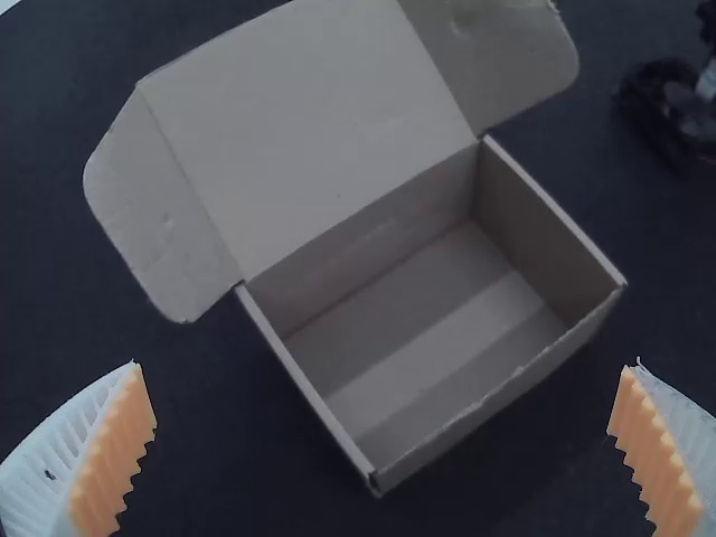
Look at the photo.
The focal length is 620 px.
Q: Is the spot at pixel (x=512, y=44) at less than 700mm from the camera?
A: yep
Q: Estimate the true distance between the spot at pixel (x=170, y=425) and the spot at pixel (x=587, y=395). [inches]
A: 11.0
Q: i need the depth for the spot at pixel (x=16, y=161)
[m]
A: 0.508
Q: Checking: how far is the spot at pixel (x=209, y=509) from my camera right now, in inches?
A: 14.1
